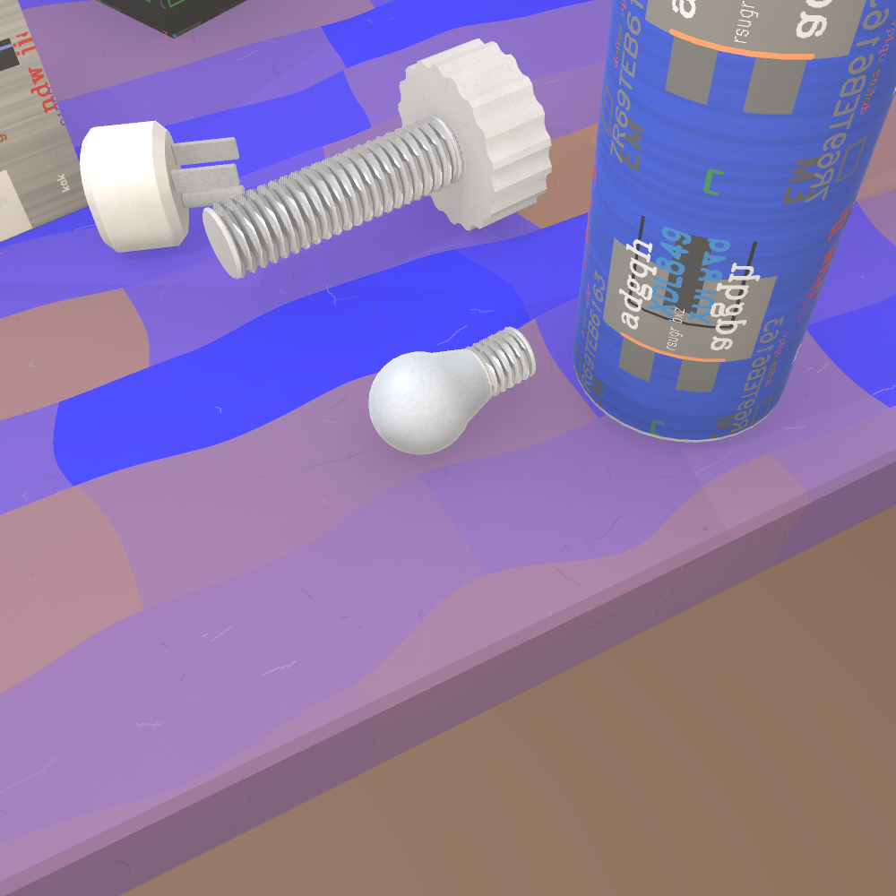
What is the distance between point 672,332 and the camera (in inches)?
7.94

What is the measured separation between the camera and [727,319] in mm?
196

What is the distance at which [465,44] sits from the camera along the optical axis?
262 mm

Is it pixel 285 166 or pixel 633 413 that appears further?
pixel 285 166

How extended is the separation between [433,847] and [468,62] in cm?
67.3

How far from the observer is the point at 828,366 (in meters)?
0.247

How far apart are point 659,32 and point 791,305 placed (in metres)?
0.066

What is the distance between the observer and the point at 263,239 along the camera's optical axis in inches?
9.53

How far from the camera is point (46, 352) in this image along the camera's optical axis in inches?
10.10

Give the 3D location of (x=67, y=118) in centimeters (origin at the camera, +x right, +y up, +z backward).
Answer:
(-12.9, 11.2, -32.5)

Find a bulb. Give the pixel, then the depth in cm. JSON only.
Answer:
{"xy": [444, 390], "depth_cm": 21.6}

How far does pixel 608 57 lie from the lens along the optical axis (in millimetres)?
178

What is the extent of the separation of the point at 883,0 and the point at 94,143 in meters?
0.197

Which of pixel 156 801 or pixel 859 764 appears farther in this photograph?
pixel 859 764

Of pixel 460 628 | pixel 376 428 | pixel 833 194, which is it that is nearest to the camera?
pixel 833 194

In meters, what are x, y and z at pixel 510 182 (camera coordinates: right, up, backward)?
(0.017, 0.071, -0.258)

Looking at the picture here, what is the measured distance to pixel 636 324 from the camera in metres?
0.206

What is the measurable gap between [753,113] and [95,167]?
0.572 feet
